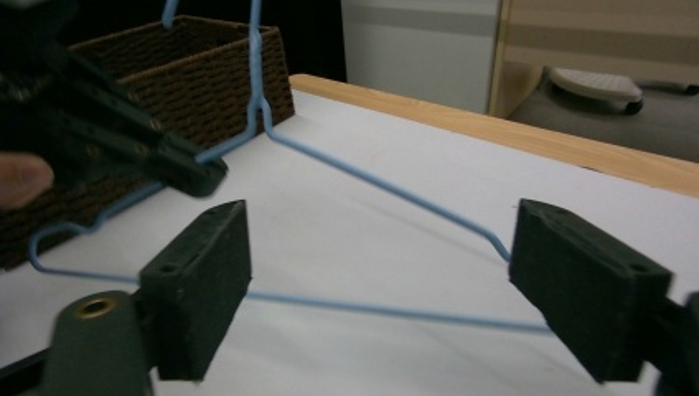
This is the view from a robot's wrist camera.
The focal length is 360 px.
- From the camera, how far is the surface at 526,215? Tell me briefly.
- 90 mm from the camera.
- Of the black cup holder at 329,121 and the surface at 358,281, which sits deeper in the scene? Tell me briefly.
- I can't spot any black cup holder.
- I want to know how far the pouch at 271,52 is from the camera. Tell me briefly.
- I can't find the pouch in this picture.
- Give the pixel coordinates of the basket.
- 205,56
